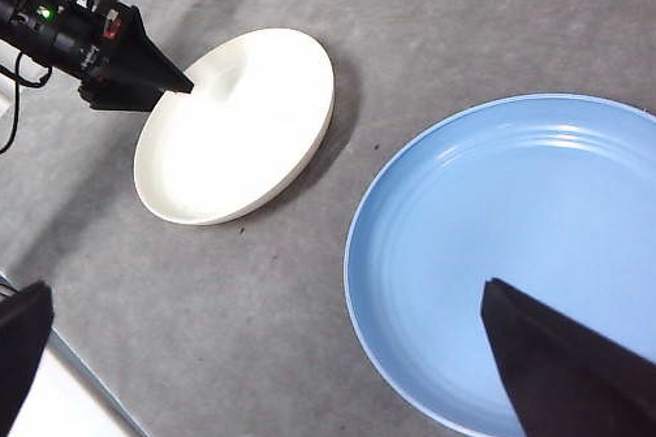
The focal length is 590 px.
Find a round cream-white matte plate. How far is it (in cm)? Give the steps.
Position in the image: (220, 147)
Edges: (152, 212), (320, 44)
Apparent span = sqrt((320 - 152)**2 + (212 - 44)**2) = 238 px
Physical span ~ 19.5 cm
Distance from the camera = focal length * physical span / apparent span = 590 * 19.5 / 238 = 48.3 cm
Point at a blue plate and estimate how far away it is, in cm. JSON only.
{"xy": [540, 193], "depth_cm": 34.1}
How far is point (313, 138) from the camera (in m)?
0.43
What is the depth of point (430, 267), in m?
0.35
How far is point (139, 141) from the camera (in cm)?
53.6
